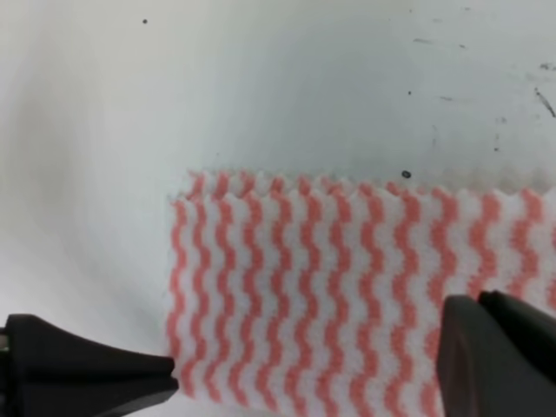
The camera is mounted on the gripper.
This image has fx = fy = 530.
Query: which one closer to camera, pixel (178, 336) or pixel (475, 83)?
Result: Pixel (475, 83).
Query: which one closer to camera, pixel (340, 281) or pixel (187, 245)?
Result: Pixel (340, 281).
Query: which one closer to camera, pixel (212, 83) or pixel (539, 273)?
Result: Pixel (539, 273).
Query: distance pixel (187, 245) and pixel (539, 273)
Result: 16.0 cm.
Query: what depth is pixel (78, 93) at
Result: 31.4 cm.
Query: Roughly how far is pixel (78, 93) from pixel (178, 336) in the actual scene?
Result: 15.7 cm.
